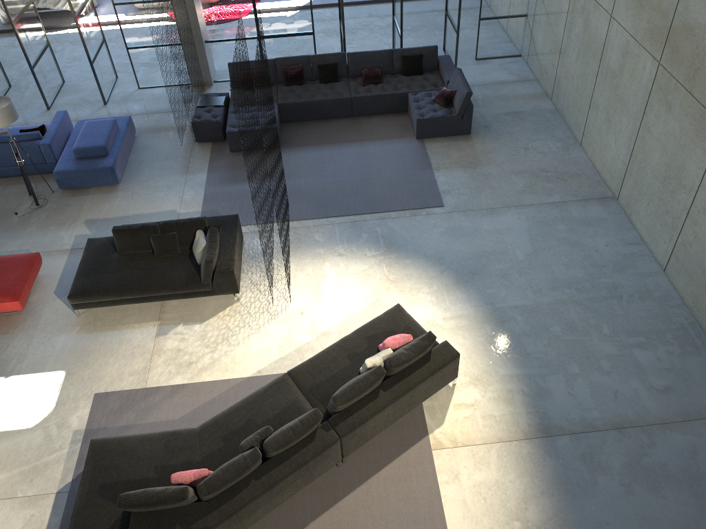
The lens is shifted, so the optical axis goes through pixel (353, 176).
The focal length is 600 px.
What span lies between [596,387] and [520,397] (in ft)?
2.78

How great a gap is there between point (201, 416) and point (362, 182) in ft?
14.0

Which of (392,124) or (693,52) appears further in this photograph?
(392,124)

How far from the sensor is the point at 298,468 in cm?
552

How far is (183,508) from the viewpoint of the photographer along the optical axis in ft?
17.3

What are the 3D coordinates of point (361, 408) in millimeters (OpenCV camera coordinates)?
(84, 2274, 5926)

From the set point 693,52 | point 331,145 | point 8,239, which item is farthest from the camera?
point 331,145

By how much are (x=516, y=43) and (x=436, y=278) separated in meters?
6.36

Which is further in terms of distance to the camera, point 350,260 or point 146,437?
point 350,260

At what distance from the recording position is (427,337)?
20.7ft

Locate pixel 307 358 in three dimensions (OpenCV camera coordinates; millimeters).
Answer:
(-527, 2128, 7054)

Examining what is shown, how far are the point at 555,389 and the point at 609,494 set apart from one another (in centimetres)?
114

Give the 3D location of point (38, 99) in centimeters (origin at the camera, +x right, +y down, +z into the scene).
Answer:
(-622, -152, 1196)

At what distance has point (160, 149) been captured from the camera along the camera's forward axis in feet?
34.3

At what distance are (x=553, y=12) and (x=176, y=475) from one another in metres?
9.15

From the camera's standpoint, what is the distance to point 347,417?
586 centimetres

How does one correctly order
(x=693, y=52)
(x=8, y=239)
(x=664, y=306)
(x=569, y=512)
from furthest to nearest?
(x=8, y=239) → (x=664, y=306) → (x=693, y=52) → (x=569, y=512)

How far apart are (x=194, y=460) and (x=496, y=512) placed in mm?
2880

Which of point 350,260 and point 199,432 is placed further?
point 350,260

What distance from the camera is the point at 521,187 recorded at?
30.3ft

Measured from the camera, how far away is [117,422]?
6.52m

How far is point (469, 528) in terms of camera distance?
5.56 meters

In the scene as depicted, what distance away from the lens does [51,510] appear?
19.2 feet
